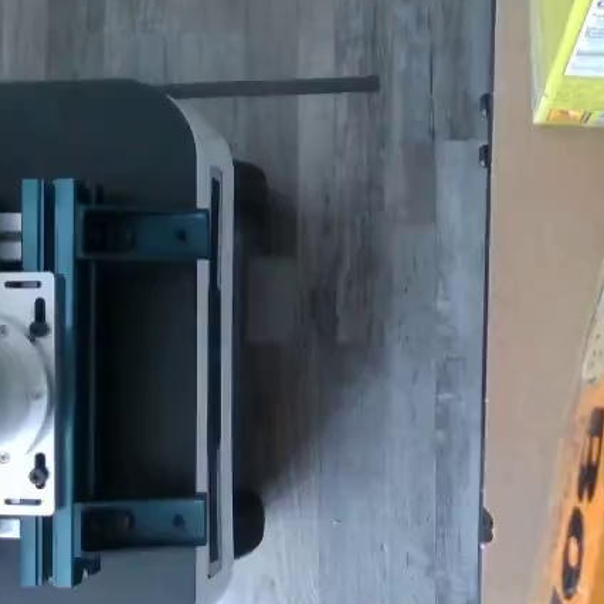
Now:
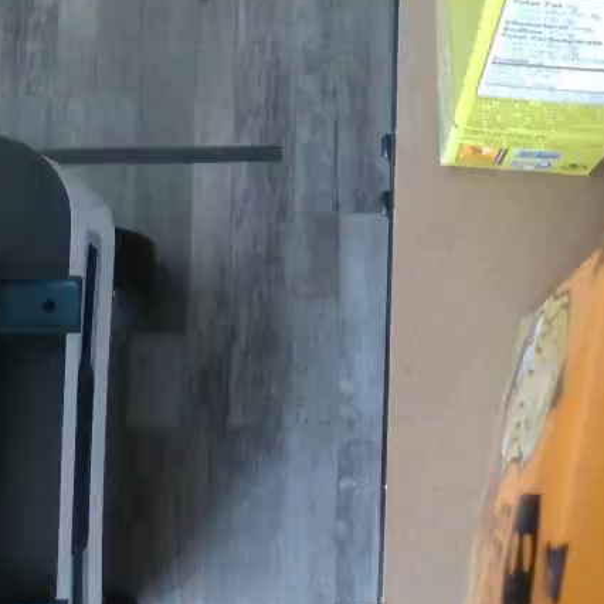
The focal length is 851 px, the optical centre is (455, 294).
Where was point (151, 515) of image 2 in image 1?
[269, 421]
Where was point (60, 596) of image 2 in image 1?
[199, 489]
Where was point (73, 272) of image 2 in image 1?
[200, 205]
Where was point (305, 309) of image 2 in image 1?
[404, 234]
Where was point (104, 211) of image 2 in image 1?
[223, 147]
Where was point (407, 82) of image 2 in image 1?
[503, 49]
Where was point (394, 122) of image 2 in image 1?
[492, 80]
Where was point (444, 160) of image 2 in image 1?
[536, 120]
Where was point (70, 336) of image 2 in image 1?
[200, 262]
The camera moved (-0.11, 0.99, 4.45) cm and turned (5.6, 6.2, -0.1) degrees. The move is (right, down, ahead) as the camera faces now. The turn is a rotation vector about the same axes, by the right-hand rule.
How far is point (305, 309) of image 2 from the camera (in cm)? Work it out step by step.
In image 1: (404, 234)
Lens distortion: small
Corrected for the turn = (404, 234) rotated by (-5.6, -6.2, 0.1) degrees = (311, 317)
Disparity in y = 317 − 309 = 8 px, too small to triangulate
Estimated depth ≈ 99.7 cm
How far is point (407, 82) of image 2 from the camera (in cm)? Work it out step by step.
In image 1: (503, 49)
Lens distortion: small
Corrected for the turn = (503, 49) rotated by (-5.6, -6.2, 0.1) degrees = (411, 137)
Disparity in y = 137 − 82 = 55 px
Pixels from centre = 137 − 294 = -157 px
Depth = (focal length × move down − pixels from centre × move ahead) ÷ disparity = (851 × 0.99 − (-157) × 4.45) ÷ 55 = (842.49 − (-698.65)) ÷ 55 = 1541.14 ÷ 55 = 28.0 cm
